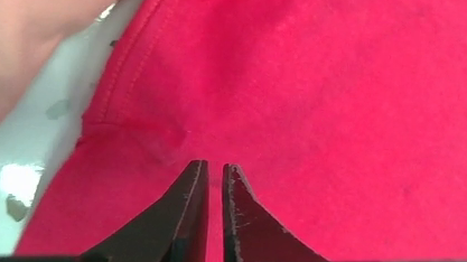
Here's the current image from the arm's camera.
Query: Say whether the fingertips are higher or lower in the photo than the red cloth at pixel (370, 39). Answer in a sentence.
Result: In the photo, the fingertips appear lower than the red cloth at pixel (370, 39).
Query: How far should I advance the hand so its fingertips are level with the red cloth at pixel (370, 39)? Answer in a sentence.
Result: The red cloth at pixel (370, 39) lies ahead of the gripper tips, along the gripper axis, by 125 millimeters.
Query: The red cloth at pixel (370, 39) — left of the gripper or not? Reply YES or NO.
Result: NO
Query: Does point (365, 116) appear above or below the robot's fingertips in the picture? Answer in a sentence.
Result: Point (365, 116) appears above the robot's fingertips in the picture.
